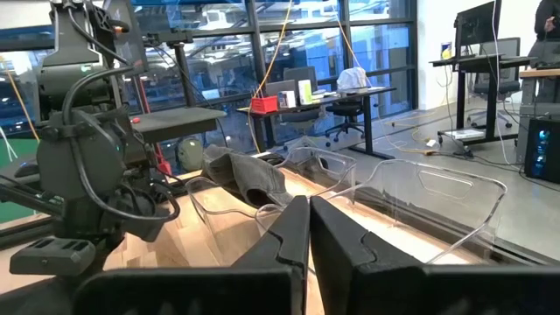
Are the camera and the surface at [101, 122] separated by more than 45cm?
no

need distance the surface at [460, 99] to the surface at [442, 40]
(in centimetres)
186.4cm

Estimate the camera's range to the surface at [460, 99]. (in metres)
3.327m

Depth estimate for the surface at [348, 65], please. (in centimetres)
446.0cm

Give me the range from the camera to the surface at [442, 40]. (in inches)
182.2in

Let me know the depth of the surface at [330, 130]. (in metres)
4.220m

